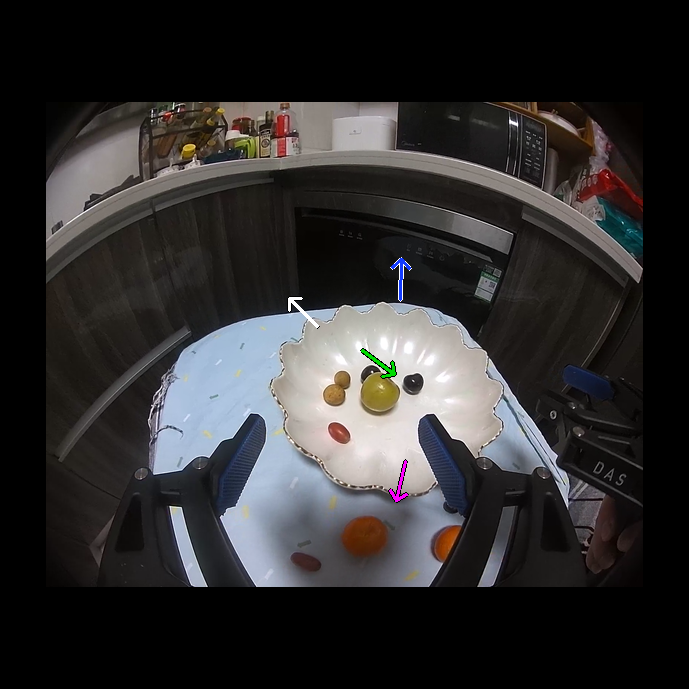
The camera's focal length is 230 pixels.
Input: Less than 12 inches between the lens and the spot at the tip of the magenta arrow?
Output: yep
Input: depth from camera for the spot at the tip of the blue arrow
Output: 20.1 inches
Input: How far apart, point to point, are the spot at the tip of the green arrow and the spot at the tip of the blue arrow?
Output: 12.7 inches
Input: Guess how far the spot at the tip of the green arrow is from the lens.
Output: 13.3 inches
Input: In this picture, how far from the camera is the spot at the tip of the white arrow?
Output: 32.1 inches
